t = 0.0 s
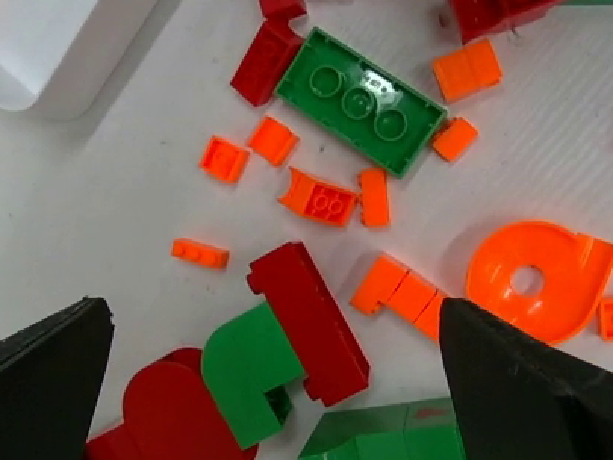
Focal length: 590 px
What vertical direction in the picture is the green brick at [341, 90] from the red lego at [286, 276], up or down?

up

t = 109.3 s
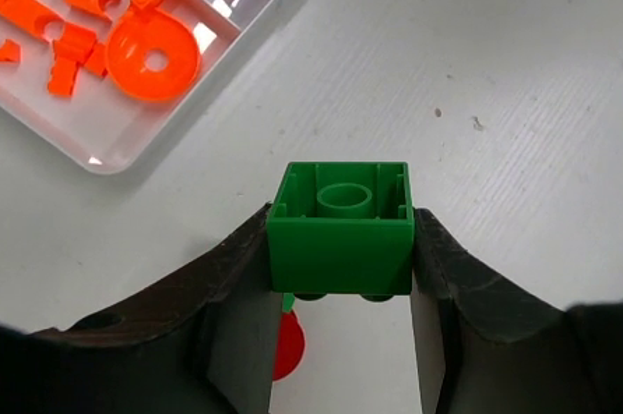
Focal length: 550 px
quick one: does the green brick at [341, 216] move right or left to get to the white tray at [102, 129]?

left

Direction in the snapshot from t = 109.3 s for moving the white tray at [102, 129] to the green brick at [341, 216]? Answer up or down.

down

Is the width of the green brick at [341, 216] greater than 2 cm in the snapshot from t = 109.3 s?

Yes.

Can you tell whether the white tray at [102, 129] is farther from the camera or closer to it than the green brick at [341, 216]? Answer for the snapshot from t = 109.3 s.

farther

